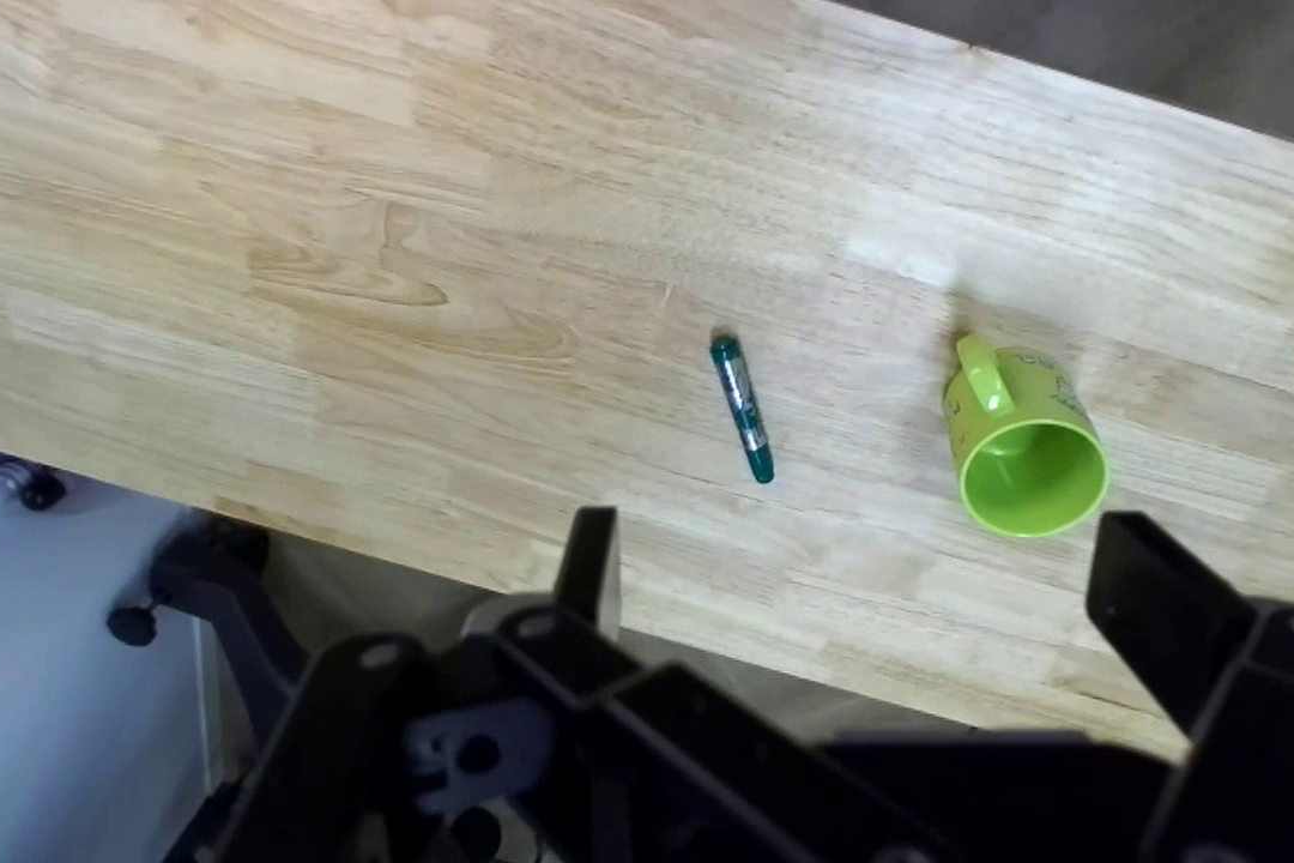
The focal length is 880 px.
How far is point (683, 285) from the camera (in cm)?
58.8
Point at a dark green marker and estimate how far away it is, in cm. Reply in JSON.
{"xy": [742, 409], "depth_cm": 61.1}
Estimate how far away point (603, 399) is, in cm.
64.4
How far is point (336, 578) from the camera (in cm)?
179.5
